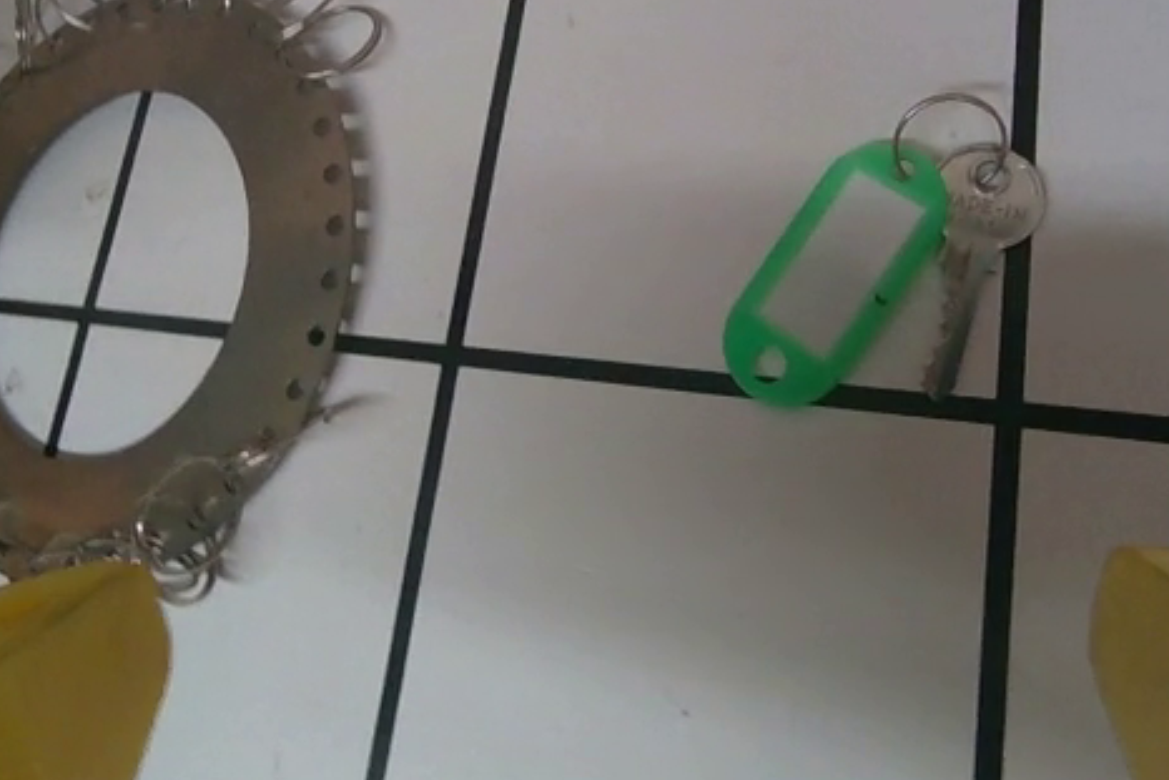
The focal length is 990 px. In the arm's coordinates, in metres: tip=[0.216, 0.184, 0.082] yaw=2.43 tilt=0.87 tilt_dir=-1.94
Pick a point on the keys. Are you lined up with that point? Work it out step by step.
Keys: at (969, 249)
Spot straight below the gripper: (795, 603)
Error right in the image ~ 0.033 m
Error up in the image ~ 0.054 m
Image right, in the arm's axes = (cos(yaw), sin(yaw)) = (cos(2.43), sin(2.43)) = (-0.757, 0.653)
Image up, in the arm's axes = (-sin(yaw), cos(yaw)) = (-0.653, -0.757)
Move = error right * image right + error up * image up = 0.033 * (-0.757, 0.653) + 0.054 * (-0.653, -0.757) = (-0.060, -0.019) m
New position = tip + move = (0.216, 0.184) + (-0.060, -0.019) = (0.156, 0.165) m
Distance to move = sqrt((-0.060)**2 + (-0.019)**2) = 0.063 m
Lined up (within 0.02 m)? 0.063 >= 0.02, so no
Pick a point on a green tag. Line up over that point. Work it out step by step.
Green tag: at (836, 267)
Spot straight below the gripper: (795, 603)
Error right in the image ~ 0.011 m
Error up in the image ~ 0.053 m
Image right, in the arm's axes = (cos(yaw), sin(yaw)) = (cos(2.43), sin(2.43)) = (-0.757, 0.653)
Image up, in the arm's axes = (-sin(yaw), cos(yaw)) = (-0.653, -0.757)
Move = error right * image right + error up * image up = 0.011 * (-0.757, 0.653) + 0.053 * (-0.653, -0.757) = (-0.043, -0.033) m
New position = tip + move = (0.216, 0.184) + (-0.043, -0.033) = (0.173, 0.151) m
Distance to move = sqrt((-0.043)**2 + (-0.033)**2) = 0.054 m
Lined up before moving (within 0.02 m)? 0.054 >= 0.02, so no
